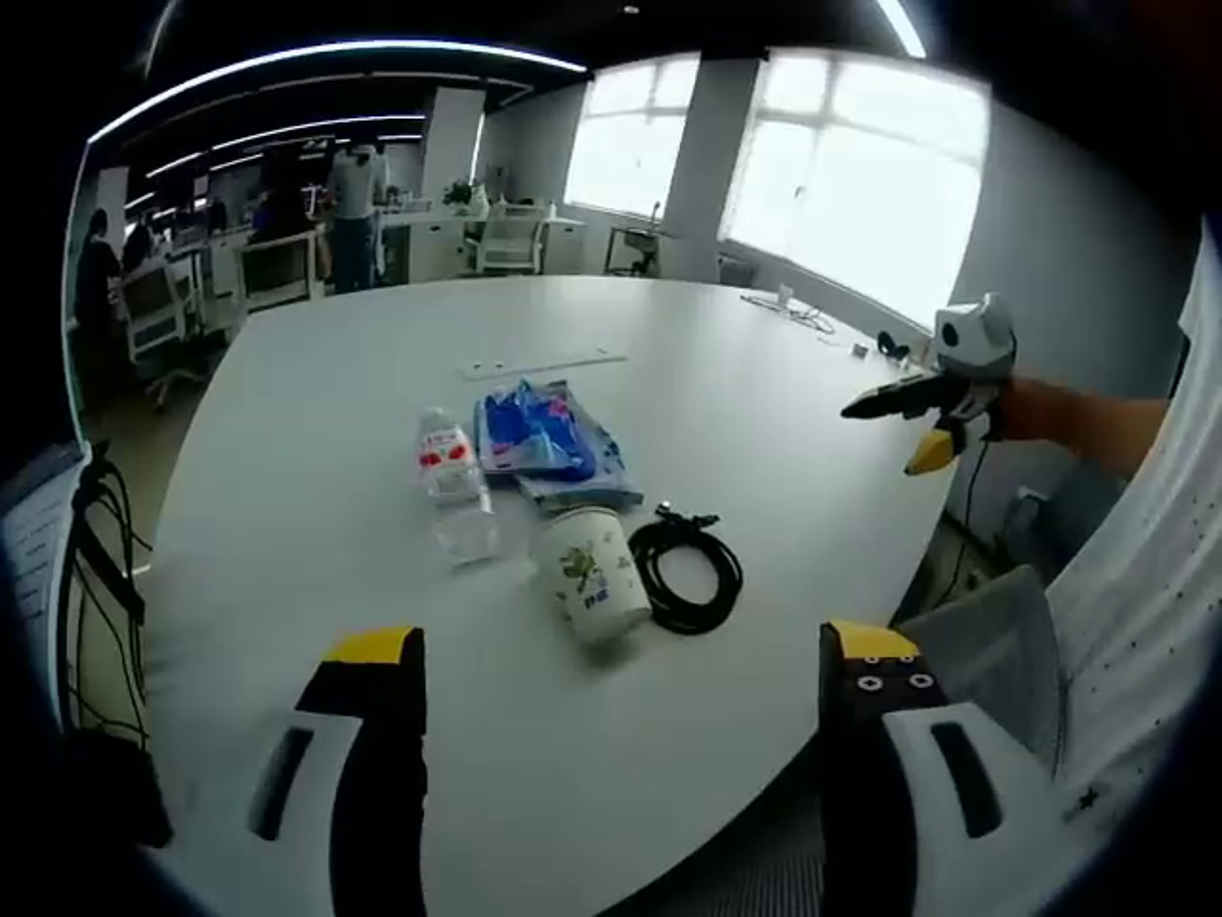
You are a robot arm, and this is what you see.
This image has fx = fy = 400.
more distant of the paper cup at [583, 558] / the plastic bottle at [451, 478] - The plastic bottle.
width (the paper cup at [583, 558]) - 6.4 centimeters.
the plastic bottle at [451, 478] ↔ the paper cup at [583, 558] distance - 12.9 centimeters.
